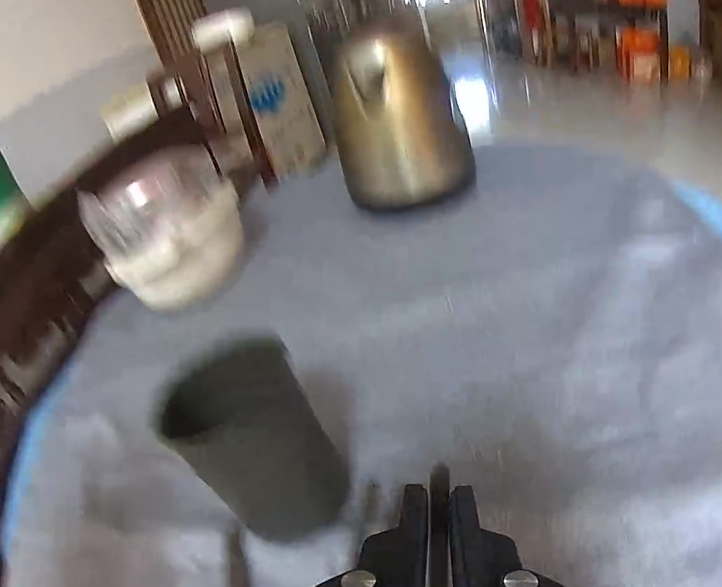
I want to know how far the round table at pixel column 639, row 344 is from the camera.
A) 26.0 centimetres
B) 13.4 centimetres
C) 6.9 centimetres
-> A
I want to know how far the plastic-wrapped lid at pixel column 170, row 239 is from the camera.
A) 183.4 centimetres
B) 69.0 centimetres
C) 42.3 centimetres
D) 112.5 centimetres
-> C
I want to know how far the spot at column 640, row 289 is from the camera.
A) 13.2 centimetres
B) 19.8 centimetres
C) 44.9 centimetres
D) 29.8 centimetres
-> D
I want to know how far the dark grey cup at pixel column 251, row 436 is from the camera.
A) 82.5 centimetres
B) 18.1 centimetres
C) 38.6 centimetres
D) 176.0 centimetres
-> B
I want to know how far the brass kettle at pixel column 403, row 119 is from the camera.
A) 76.3 centimetres
B) 22.8 centimetres
C) 41.7 centimetres
D) 139.5 centimetres
-> C
I want to know how far the spot at column 413, row 316 is from the camera.
A) 12.5 centimetres
B) 35.1 centimetres
C) 17.7 centimetres
D) 24.9 centimetres
-> B
Is the spot at column 230, row 516 set back farther from the camera than the spot at column 276, row 471?
A) No
B) Yes
-> B
